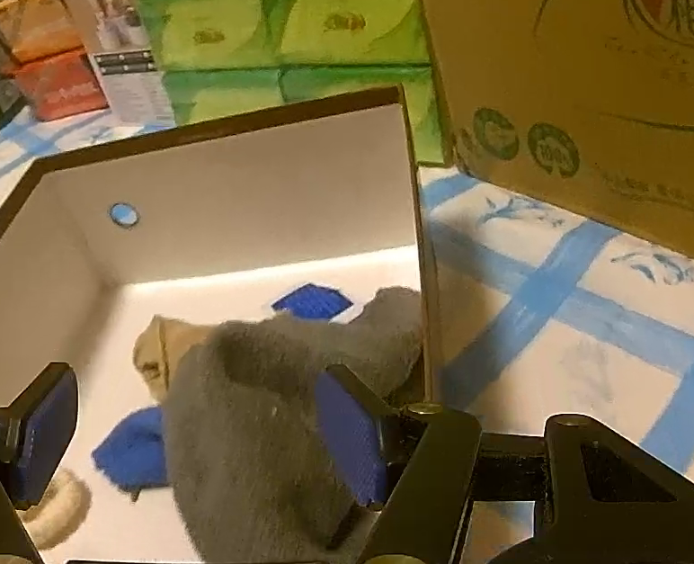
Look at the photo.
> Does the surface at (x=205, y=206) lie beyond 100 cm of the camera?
no
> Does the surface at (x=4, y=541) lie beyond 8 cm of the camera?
no
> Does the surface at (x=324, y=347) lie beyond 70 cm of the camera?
no
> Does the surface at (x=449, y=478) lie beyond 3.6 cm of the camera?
yes
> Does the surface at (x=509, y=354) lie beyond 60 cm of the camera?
no
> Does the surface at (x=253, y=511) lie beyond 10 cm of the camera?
yes
